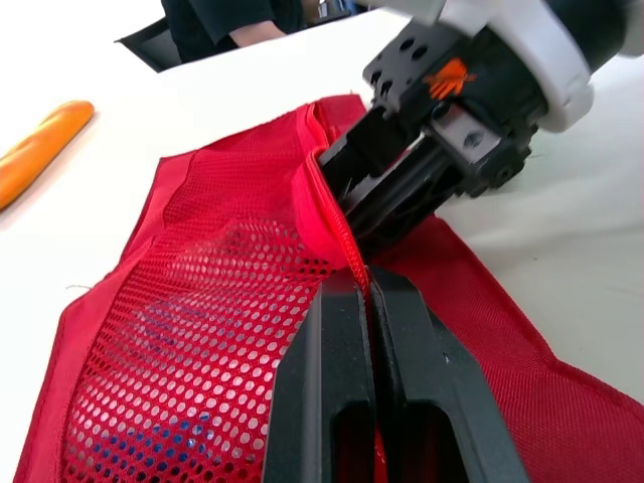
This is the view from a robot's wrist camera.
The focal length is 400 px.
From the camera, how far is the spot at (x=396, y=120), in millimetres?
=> Estimated at 143 millimetres.
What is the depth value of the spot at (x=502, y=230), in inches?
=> That's 7.1 inches.
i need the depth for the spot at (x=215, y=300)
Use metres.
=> That's 0.145 metres.
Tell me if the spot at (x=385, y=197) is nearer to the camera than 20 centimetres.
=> yes
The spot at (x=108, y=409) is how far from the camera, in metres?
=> I'd estimate 0.128 metres.
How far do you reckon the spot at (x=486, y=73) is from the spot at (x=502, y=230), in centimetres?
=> About 8.3 centimetres.
